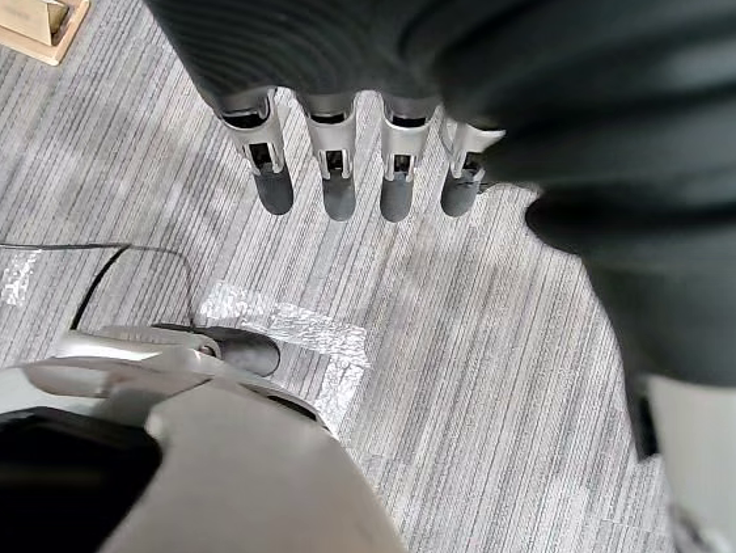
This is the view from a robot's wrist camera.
- Which is nearer to us in this shot, point column 164, row 490 or point column 117, row 38?
A: point column 164, row 490
B: point column 117, row 38
- A: point column 164, row 490
- Point column 282, row 536 — depth?
A: 9.7 cm
B: 18.7 cm
- A: 9.7 cm
- Given point column 258, row 402 and point column 111, row 222, return the one farther from the camera.
A: point column 111, row 222
B: point column 258, row 402
- A: point column 111, row 222
- Point column 439, row 383 closer than 40 cm to the lens?
A: Yes
B: No
- B: No
- Tell me how far into the scene point column 136, row 294 sits, measured from the camera.
A: 53.0 cm
B: 33.1 cm
- A: 53.0 cm
